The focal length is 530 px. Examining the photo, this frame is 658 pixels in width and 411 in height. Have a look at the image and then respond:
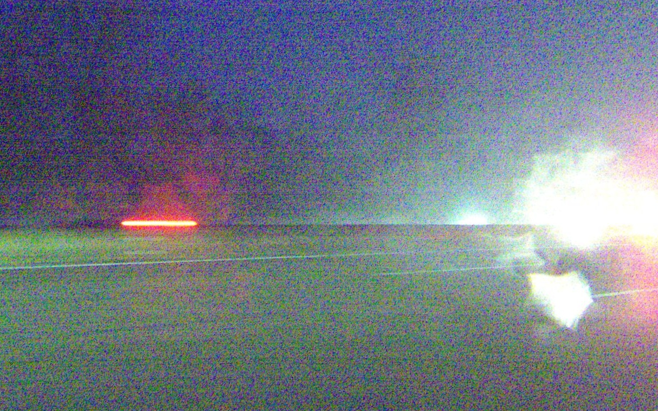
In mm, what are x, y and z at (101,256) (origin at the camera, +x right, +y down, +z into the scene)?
(-5634, 1218, 12726)

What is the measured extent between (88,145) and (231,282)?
61.3 metres

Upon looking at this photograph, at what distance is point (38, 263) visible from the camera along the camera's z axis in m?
11.5

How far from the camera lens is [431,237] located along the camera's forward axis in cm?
1992

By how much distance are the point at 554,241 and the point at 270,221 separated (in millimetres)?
11997

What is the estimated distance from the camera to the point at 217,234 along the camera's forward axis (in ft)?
49.0

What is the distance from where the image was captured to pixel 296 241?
16.5m

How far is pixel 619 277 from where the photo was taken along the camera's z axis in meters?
12.1

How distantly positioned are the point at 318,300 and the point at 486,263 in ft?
23.6

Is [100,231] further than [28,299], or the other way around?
[100,231]

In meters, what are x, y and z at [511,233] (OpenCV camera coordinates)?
(7.44, 1.08, 22.78)

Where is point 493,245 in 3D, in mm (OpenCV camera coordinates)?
(6116, 1427, 20756)

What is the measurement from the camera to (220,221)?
18099 millimetres

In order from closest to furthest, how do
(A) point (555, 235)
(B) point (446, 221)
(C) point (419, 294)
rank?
(C) point (419, 294), (B) point (446, 221), (A) point (555, 235)

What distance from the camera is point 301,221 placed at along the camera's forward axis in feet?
54.7

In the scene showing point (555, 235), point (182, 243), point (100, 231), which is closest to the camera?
point (100, 231)

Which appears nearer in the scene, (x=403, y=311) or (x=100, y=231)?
(x=403, y=311)

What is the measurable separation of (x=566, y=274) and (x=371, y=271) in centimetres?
414

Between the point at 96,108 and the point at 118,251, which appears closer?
the point at 118,251

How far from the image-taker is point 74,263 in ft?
38.6

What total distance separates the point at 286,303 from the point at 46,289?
3.94 meters

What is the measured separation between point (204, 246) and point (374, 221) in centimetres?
924

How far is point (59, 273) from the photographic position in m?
9.77
